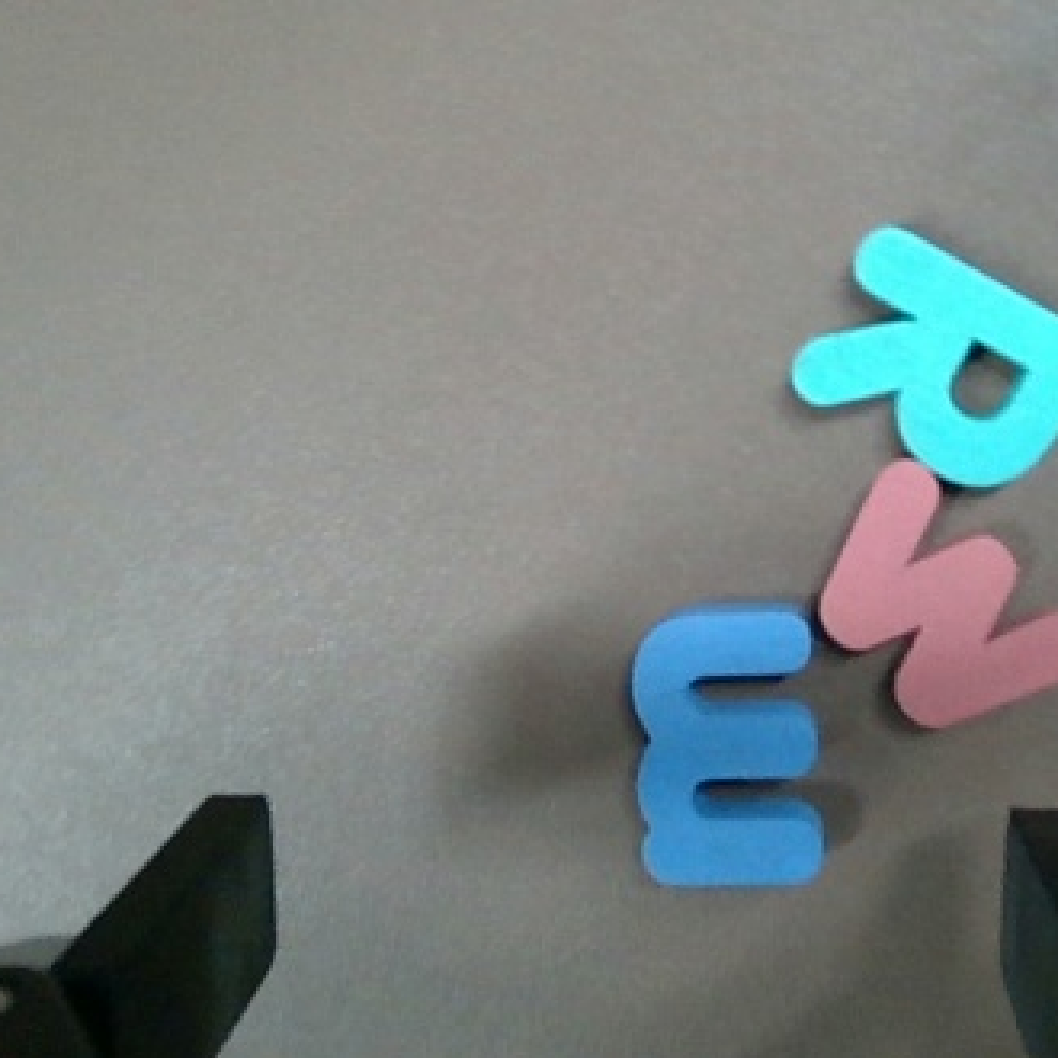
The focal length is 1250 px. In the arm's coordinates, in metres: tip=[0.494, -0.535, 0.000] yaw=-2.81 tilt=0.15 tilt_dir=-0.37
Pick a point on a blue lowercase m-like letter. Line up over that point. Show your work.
Blue lowercase m-like letter: pixel (703, 841)
Going straight down, the gripper lands at: (642, 864)
Error right in the picture ≈ 0.008 m
Error up in the picture ≈ 0.004 m
Picture right, in the arm's axes = (cos(yaw), sin(yaw)) = (cos(-2.81), sin(-2.81)) = (-0.946, -0.326)
Picture up, in the arm's axes = (-sin(yaw), cos(yaw)) = (0.326, -0.946)
Move = error right · picture right + error up · picture up = 0.008 · (-0.946, -0.326) + 0.004 · (0.326, -0.946) = (-0.006, -0.006) m
Goal = tip + move = (0.494, -0.535) + (-0.006, -0.006) = (0.488, -0.541) m
Distance to move = √((-0.006)² + (-0.006)²) = 0.008 m
Lined up to begin with (within 0.02 m)? 0.008 < 0.02, so yes
